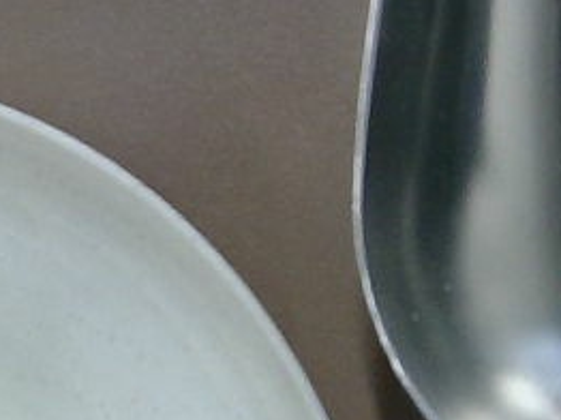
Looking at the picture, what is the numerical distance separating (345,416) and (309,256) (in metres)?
0.031

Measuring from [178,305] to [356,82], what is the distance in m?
0.054

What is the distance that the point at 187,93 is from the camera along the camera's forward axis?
0.194m

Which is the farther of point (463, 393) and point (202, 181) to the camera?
point (202, 181)

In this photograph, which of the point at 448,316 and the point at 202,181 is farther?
the point at 202,181

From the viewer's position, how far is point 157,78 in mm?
194

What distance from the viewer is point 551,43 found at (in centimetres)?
18.3

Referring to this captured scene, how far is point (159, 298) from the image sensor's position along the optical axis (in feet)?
0.617

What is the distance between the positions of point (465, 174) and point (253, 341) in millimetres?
48

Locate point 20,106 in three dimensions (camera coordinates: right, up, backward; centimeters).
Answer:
(-5.2, 2.1, -19.4)

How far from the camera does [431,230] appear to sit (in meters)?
0.175

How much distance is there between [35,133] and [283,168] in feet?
0.160

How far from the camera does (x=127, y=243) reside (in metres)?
0.185

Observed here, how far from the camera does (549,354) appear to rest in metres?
0.172

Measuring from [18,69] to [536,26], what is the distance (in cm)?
9.9

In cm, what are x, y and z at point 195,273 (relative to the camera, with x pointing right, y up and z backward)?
(-1.6, -1.2, -18.4)

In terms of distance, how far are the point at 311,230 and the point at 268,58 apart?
3.4cm

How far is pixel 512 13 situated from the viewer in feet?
0.600

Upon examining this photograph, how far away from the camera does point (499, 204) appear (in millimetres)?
180

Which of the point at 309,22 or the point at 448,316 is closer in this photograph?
the point at 448,316

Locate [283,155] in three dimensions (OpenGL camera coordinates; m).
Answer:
(0.001, 0.011, -0.194)
